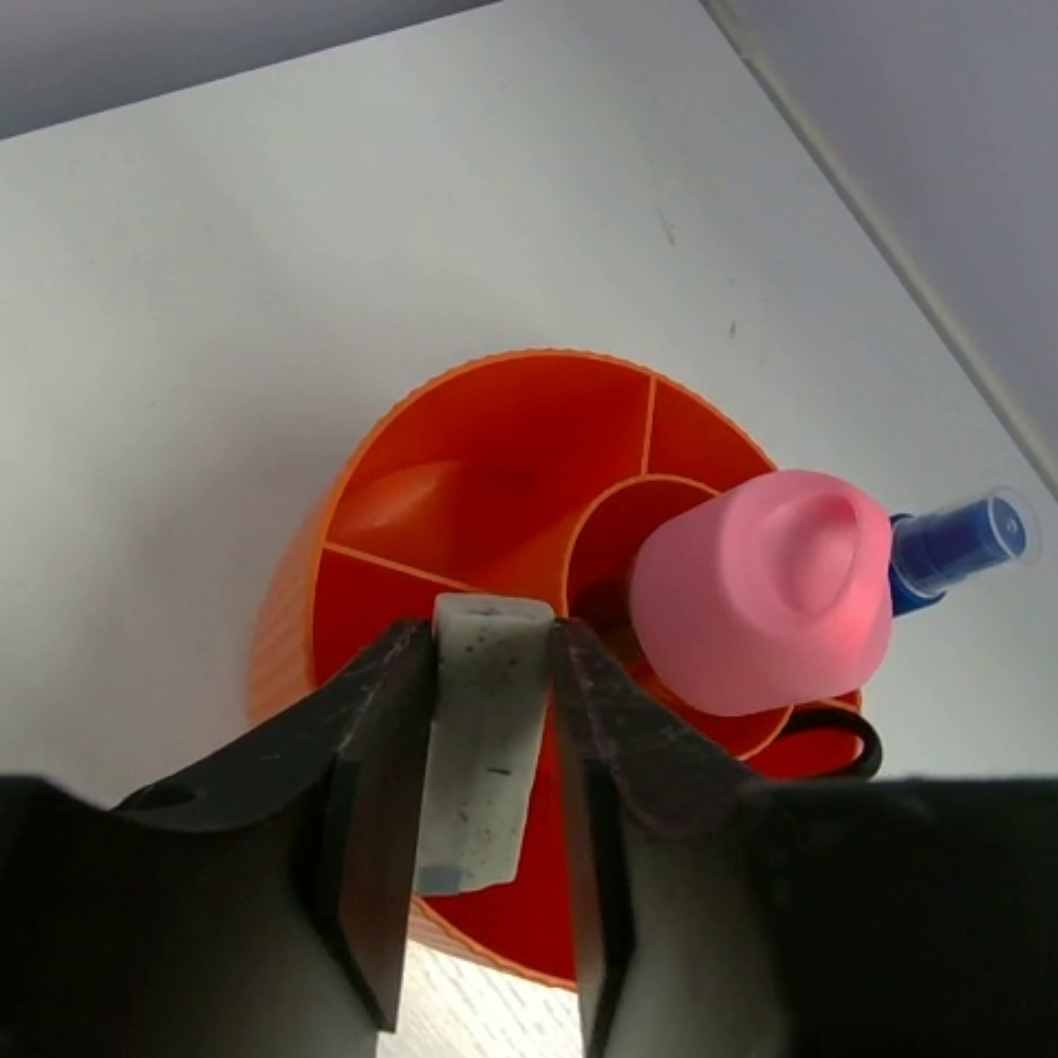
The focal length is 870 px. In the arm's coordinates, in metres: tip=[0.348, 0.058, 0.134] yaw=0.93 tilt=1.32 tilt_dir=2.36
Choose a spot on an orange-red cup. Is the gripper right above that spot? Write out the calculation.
Orange-red cup: at (525, 472)
Where the gripper would land: (490, 635)
Error right in the image ≈ 0.053 m
Error up in the image ≈ 0.083 m
Image right, in the arm's axes = (cos(yaw), sin(yaw)) = (cos(0.93), sin(0.93)) = (0.598, 0.802)
Image up, in the arm's axes = (-sin(yaw), cos(yaw)) = (-0.802, 0.598)
Move = error right × image right + error up × image up = 0.053 × (0.598, 0.802) + 0.083 × (-0.802, 0.598) = (-0.035, 0.092) m
Goal = tip + move = (0.348, 0.058) + (-0.035, 0.092) = (0.313, 0.150) m
Length of the move = √((-0.035)² + 0.092²) = 0.098 m
Lined up (within 0.02 m)? 0.098 ≥ 0.02, so no
